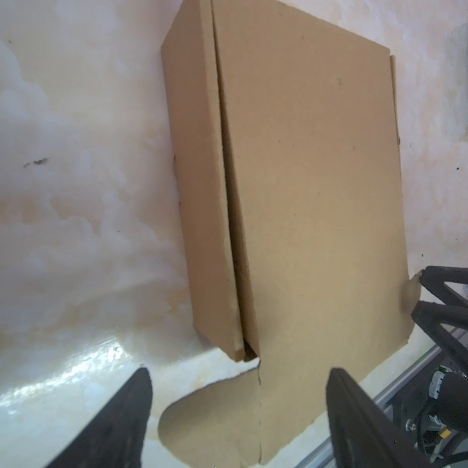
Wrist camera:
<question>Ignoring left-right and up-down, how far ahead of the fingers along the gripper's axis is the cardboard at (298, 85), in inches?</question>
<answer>About 3.4 inches</answer>
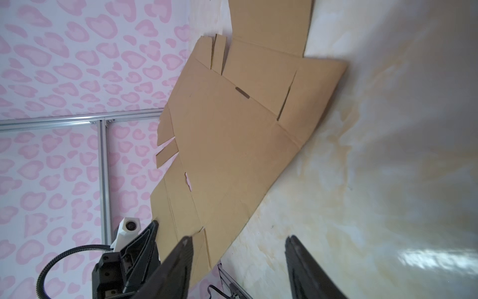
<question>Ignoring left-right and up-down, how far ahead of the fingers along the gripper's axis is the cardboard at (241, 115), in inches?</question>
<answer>About 5.5 inches</answer>
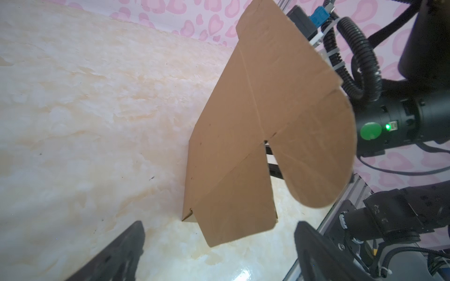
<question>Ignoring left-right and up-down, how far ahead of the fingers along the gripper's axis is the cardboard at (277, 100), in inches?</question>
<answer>About 1.4 inches</answer>
